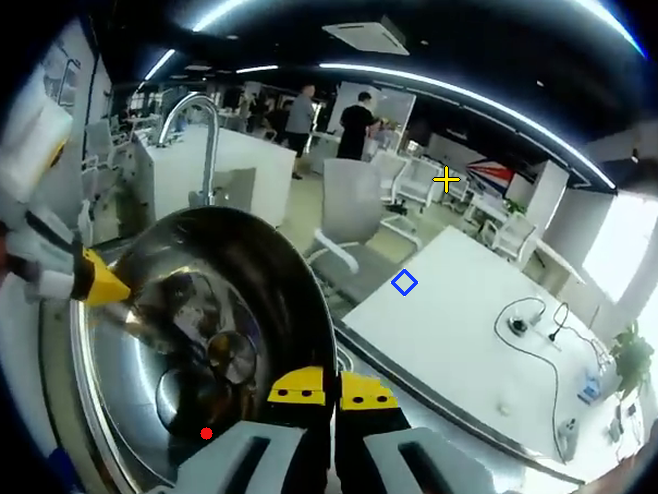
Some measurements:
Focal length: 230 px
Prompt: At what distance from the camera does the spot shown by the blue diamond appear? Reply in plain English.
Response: The spot shown by the blue diamond has a depth from the camera of 60.1cm.

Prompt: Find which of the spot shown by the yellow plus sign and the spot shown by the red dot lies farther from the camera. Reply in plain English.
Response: Given the spot shown by the yellow plus sign and the spot shown by the red dot, the farther one from the lens is the spot shown by the yellow plus sign.

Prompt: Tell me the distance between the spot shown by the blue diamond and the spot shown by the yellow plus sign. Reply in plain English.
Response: Measured in 3D, the distance from the spot shown by the blue diamond to the spot shown by the yellow plus sign is 536.4cm.

